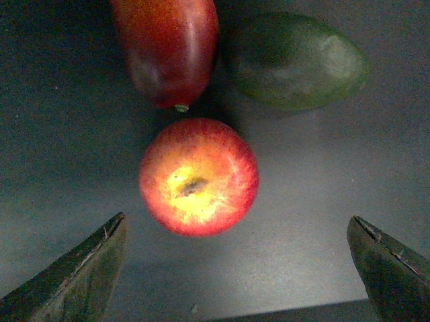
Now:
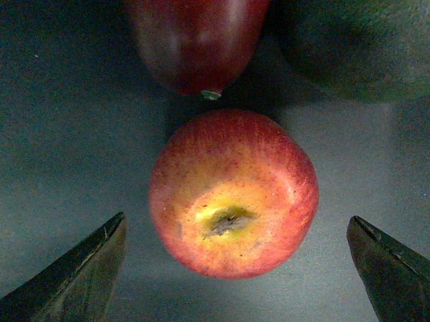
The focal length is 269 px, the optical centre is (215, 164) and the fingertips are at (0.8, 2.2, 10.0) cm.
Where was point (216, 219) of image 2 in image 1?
[183, 185]
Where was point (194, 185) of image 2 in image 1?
[168, 162]
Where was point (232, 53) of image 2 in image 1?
[194, 78]
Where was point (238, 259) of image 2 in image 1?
[200, 214]
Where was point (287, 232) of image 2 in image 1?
[232, 192]
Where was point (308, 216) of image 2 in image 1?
[247, 183]
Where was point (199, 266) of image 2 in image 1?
[174, 223]
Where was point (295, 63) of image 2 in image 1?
[237, 86]
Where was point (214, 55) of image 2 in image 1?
[182, 79]
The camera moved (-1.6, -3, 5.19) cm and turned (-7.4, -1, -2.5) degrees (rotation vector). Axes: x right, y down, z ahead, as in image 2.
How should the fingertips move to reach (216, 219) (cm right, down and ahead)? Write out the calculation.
Same point in image 1: (183, 185)
Lens distortion: small
With the camera's turn undone = (183, 185) rotated by (7.4, 1, 2.5) degrees = (188, 149)
Disparity in y = 149 - 219 = -70 px
Pixels from centre = 149 - 164 = -15 px
Depth = (focal length * move down - pixels from centre * move ahead) / disparity = (269 * (-3) - (-15) * 5.19) / (-70) = (-807 - (-77.85)) / (-70) = -729.15 / (-70) = 10.4 cm
Right of the camera = (x - centre x) * depth / focal length = (216 - 215) * 10.4 / 269 = 0.0 cm
Down from the camera = (y - centre y) * depth / focal length = (219 - 164) * 10.4 / 269 = 2.1 cm
Offset = (right, down, depth) - fingertips = (0.0, 2.1, 10.4) - (0.8, 2.2, 10.0) = (-0.8, -0.1, 0.4) cm
Between the fingers? yes
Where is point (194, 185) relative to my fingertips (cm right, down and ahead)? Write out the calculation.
Same point in image 1: (168, 162)
Lens distortion: small
With the camera's turn undone = (168, 162) rotated by (7.4, 1, 2.5) degrees = (173, 125)
Disparity in y = 125 - 185 = -60 px
Pixels from centre = 125 - 164 = -39 px
Depth = (focal length * move down - pixels from centre * move ahead) / disparity = (269 * (-3) - (-39) * 5.19) / (-60) = (-807 - (-202.41)) / (-60) = -604.59 / (-60) = 10.1 cm
Right of the camera = (x - centre x) * depth / focal length = (194 - 215) * 10.1 / 269 = -0.8 cm
Down from the camera = (y - centre y) * depth / focal length = (185 - 164) * 10.1 / 269 = 0.8 cm
Offset = (right, down, depth) - fingertips = (-0.8, 0.8, 10.1) - (0.8, 2.2, 10.0) = (-1.6, -1.4, 0.1) cm
Between the fingers? maybe
